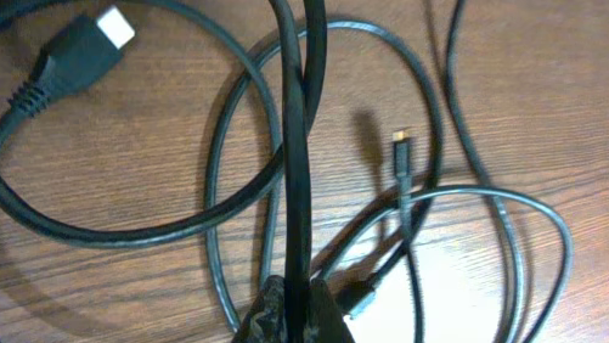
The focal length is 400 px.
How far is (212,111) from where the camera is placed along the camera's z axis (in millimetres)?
183

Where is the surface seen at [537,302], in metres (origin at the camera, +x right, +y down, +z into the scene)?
(0.172, 0.096, 0.292)

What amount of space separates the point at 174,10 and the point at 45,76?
60 mm

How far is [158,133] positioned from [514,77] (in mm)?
237

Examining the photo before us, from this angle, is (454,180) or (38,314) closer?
(38,314)

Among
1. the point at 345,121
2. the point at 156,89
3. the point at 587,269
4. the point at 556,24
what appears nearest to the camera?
the point at 156,89

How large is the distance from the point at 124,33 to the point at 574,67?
31.7 centimetres

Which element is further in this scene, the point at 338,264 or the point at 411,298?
the point at 411,298

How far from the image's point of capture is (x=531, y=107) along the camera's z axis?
0.919ft

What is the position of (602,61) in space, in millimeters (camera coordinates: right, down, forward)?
(243, -90, 316)

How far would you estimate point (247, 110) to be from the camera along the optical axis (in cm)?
19.0

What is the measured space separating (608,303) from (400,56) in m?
0.29

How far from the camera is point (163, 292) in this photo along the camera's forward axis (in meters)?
0.18

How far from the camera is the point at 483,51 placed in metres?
0.26

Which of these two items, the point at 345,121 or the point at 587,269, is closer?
the point at 345,121

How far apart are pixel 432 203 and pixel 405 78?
7.6 cm

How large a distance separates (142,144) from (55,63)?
4.5 centimetres

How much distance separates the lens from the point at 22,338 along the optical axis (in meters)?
0.15

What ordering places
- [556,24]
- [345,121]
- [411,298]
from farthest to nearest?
1. [556,24]
2. [411,298]
3. [345,121]

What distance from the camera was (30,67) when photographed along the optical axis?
15.2 centimetres

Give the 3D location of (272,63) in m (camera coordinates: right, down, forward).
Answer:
(-0.016, -0.054, 0.195)

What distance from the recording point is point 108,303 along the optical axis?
168 mm

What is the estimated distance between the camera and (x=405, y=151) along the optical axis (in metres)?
0.21
